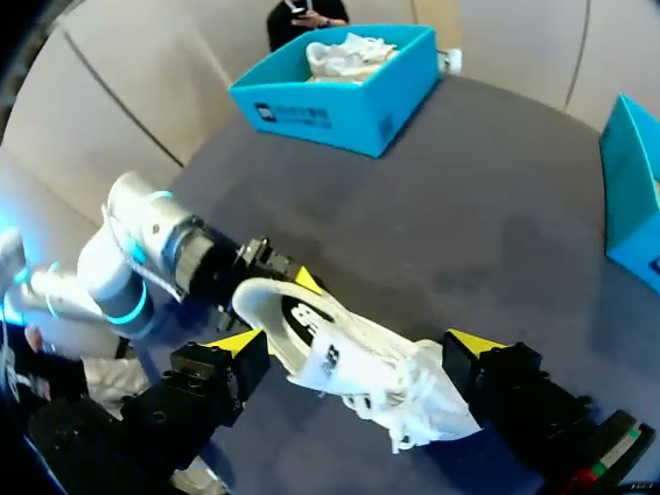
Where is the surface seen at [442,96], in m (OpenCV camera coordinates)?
(0.226, -0.319, 0.402)

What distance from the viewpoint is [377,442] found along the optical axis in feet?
0.736

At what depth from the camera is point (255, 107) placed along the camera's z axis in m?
0.451

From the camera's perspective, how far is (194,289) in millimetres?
226

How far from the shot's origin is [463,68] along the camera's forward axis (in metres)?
1.111

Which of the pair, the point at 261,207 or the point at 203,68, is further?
the point at 203,68

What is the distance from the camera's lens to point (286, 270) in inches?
11.50

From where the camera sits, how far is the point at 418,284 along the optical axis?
0.286 meters

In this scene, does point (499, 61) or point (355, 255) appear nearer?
point (355, 255)

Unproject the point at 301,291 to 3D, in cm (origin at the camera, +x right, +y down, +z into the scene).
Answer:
(-3.0, 4.6, 25.3)

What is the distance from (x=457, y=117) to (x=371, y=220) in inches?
10.74

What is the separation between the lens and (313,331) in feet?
0.887

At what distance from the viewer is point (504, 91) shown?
0.357 metres

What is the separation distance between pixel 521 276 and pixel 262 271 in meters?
0.323

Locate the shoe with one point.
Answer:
[364,366]

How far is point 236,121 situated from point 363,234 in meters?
0.570

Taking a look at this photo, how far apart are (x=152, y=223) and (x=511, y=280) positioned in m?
0.472

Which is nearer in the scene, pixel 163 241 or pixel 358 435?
pixel 358 435
